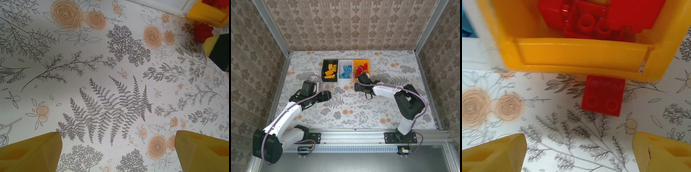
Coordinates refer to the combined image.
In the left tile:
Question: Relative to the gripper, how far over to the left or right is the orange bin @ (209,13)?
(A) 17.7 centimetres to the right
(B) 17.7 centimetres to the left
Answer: A

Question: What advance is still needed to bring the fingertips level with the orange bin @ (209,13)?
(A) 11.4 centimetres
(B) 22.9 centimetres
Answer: B

